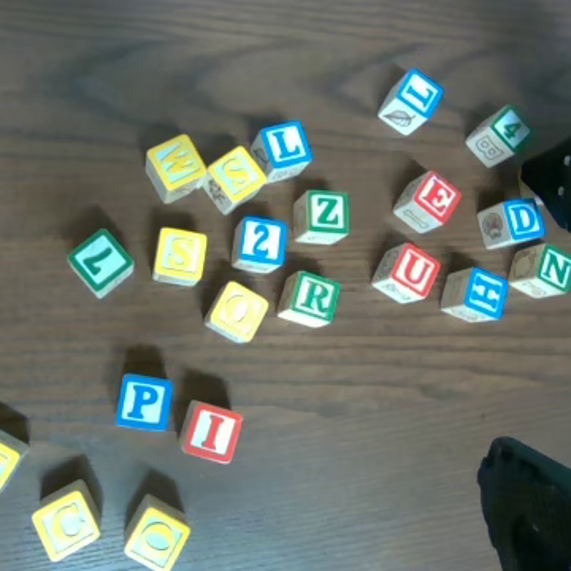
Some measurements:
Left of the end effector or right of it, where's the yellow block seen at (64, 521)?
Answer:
Should be left.
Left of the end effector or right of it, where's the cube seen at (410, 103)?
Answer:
Should be right.
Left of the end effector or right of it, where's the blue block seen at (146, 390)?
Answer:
Should be left.
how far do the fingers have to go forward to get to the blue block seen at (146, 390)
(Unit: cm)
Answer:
18.0 cm more.
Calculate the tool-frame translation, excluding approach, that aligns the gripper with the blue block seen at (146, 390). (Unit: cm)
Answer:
The gripper should go 4.9 cm left and 12.1 cm down.
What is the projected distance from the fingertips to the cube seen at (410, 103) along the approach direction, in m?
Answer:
0.329 m along the approach axis.
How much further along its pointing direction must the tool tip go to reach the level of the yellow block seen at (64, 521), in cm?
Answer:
Around 13.2 cm to go.
